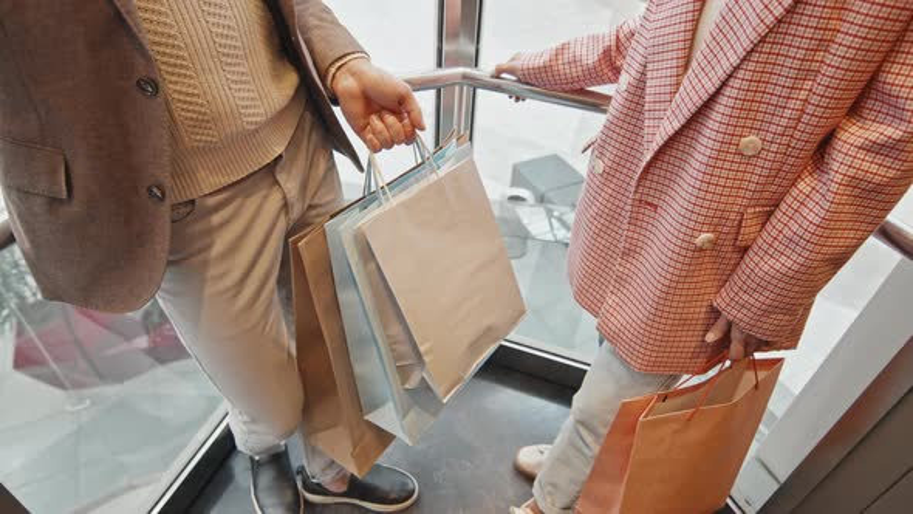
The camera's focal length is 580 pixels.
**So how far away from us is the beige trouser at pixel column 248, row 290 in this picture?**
~95.0 cm

